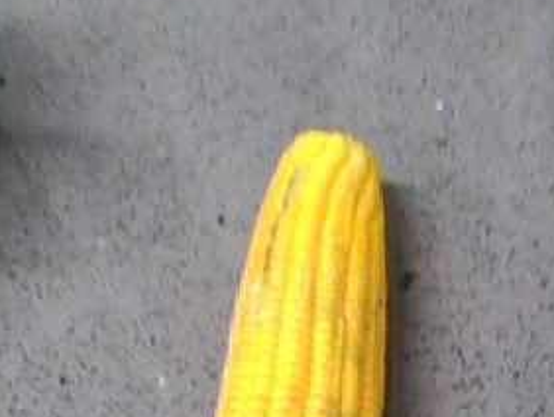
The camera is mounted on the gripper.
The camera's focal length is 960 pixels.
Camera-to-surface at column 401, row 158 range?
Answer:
15.5 inches
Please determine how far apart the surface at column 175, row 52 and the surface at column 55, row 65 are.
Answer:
2.3 inches
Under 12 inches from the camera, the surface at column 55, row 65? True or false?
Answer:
false
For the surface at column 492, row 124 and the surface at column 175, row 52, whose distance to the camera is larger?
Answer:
the surface at column 175, row 52
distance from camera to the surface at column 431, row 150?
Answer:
15.6 inches
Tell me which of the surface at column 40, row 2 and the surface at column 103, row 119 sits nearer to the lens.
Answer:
the surface at column 103, row 119
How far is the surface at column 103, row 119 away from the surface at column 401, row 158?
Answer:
5.4 inches
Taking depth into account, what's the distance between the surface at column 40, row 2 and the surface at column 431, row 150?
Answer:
8.9 inches
